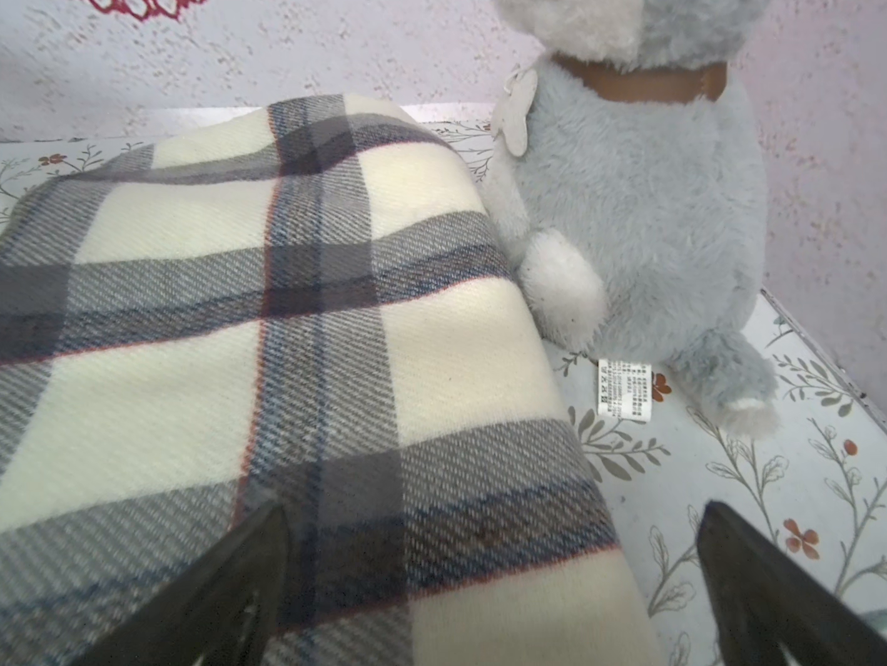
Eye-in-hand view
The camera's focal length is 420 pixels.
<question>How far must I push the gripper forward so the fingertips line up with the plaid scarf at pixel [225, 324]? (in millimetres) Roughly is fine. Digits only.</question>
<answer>103</answer>
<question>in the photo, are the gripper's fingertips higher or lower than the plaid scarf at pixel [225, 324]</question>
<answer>lower</answer>
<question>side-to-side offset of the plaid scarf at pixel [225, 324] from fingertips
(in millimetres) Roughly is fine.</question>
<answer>left: 125</answer>
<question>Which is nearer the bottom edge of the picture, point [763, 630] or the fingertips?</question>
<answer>point [763, 630]</answer>
